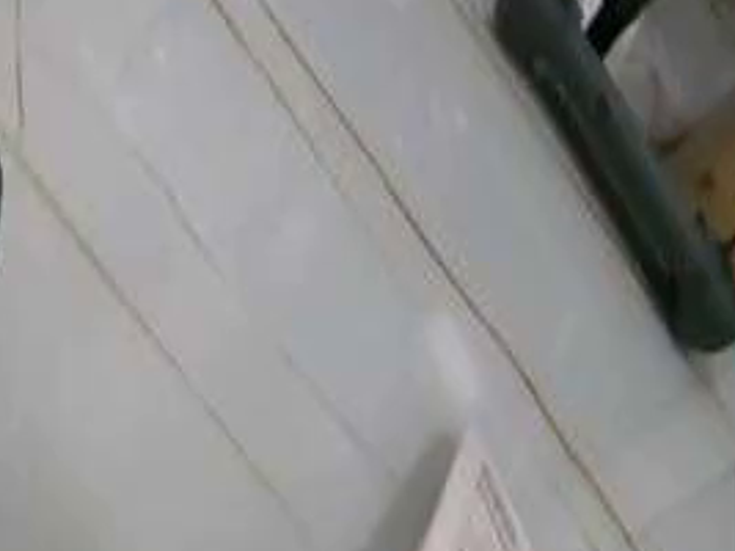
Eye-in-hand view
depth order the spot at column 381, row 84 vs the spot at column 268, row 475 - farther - the spot at column 381, row 84
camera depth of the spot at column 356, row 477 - 26.5 centimetres
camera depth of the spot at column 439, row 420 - 31.4 centimetres
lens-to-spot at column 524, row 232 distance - 44.8 centimetres
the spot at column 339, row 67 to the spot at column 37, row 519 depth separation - 19.3 centimetres
